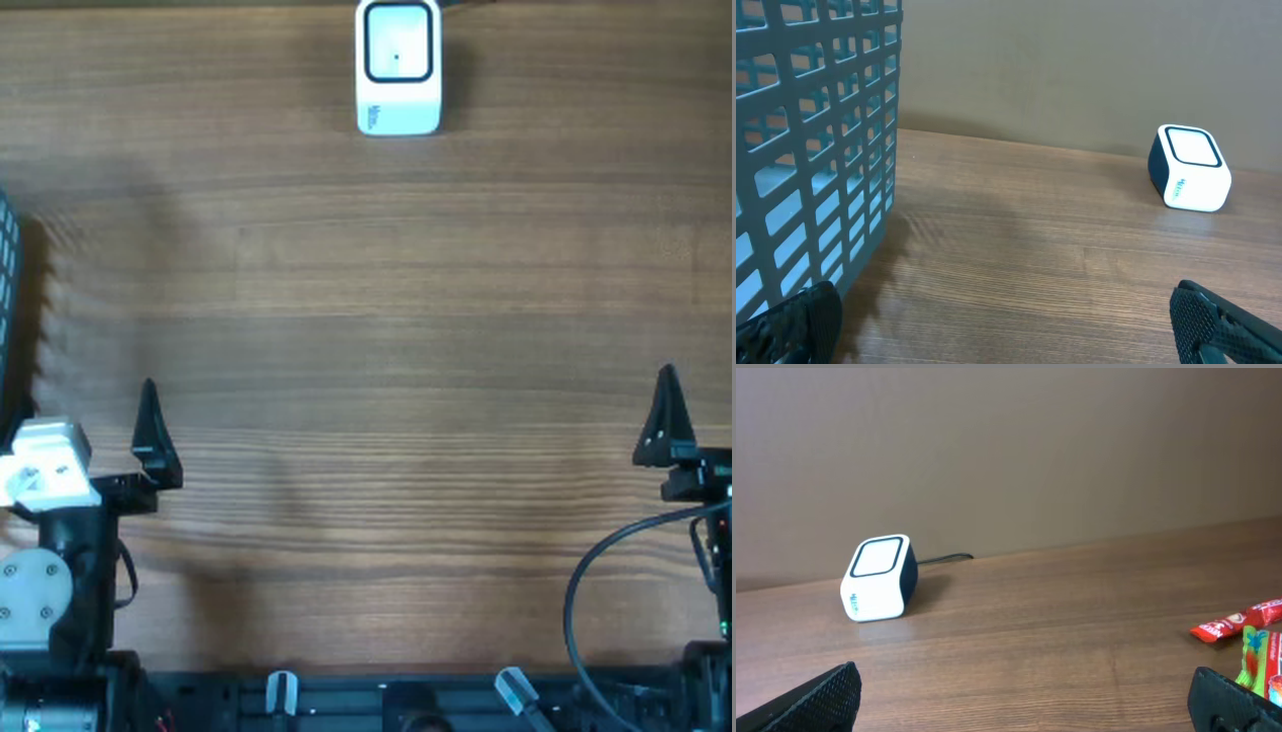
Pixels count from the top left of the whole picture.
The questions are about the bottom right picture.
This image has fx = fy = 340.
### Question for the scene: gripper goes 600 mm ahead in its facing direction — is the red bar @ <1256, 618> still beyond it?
No.

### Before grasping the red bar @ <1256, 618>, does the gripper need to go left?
No.

